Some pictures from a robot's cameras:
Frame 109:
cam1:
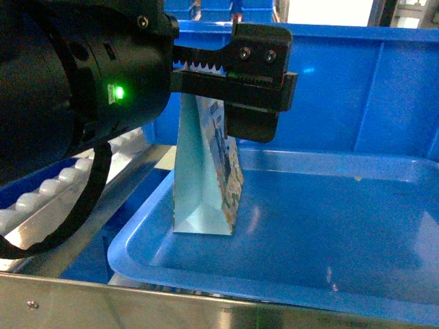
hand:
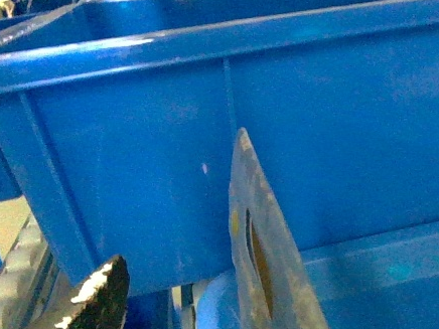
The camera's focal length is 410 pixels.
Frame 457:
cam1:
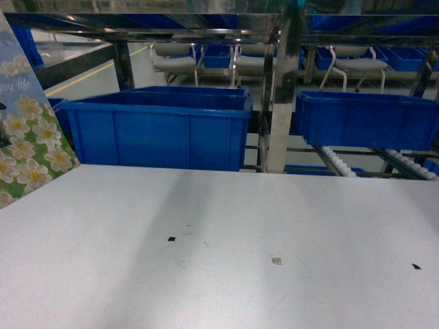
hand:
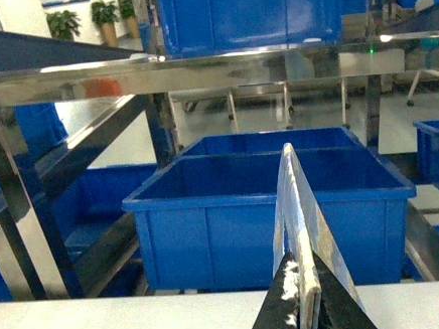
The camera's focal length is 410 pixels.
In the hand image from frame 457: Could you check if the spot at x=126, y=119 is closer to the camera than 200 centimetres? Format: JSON {"answer": true}
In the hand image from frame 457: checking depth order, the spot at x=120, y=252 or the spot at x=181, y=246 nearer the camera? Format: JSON {"answer": "spot at x=181, y=246"}
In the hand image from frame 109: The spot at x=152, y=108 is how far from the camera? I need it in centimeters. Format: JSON {"answer_cm": 22.4}
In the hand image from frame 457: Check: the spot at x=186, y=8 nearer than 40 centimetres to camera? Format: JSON {"answer": false}
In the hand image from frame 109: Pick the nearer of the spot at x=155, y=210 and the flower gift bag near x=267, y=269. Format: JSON {"answer": "flower gift bag near x=267, y=269"}
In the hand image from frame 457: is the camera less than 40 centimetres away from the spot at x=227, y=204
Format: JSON {"answer": false}
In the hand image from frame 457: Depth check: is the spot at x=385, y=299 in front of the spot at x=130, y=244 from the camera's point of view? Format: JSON {"answer": true}
